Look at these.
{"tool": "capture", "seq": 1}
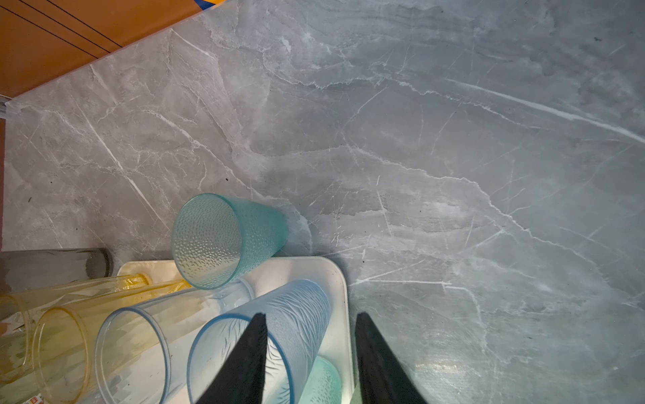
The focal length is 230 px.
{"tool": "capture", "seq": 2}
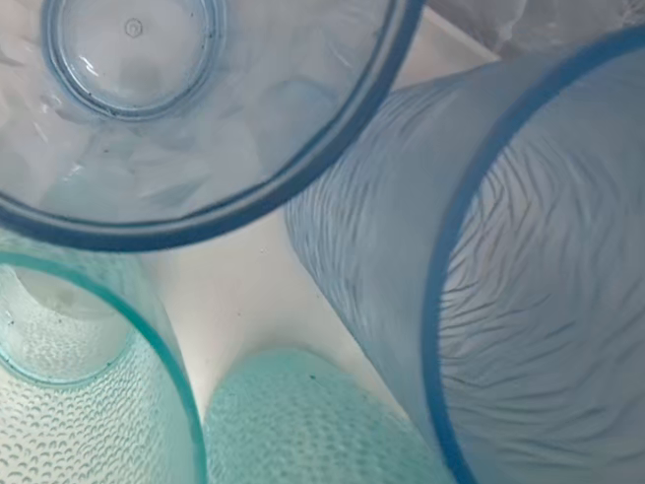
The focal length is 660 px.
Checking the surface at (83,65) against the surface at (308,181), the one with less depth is the surface at (308,181).
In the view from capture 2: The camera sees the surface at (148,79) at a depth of 8.4 inches.
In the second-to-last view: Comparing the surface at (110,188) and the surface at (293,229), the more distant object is the surface at (110,188).
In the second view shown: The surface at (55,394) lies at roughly 8.4 inches from the camera.
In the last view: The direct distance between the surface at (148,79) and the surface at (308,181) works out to 5.5 inches.
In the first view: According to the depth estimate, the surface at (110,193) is 16.1 inches from the camera.
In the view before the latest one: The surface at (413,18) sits 10.6 inches from the camera.
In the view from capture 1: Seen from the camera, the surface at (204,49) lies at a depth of 14.3 inches.
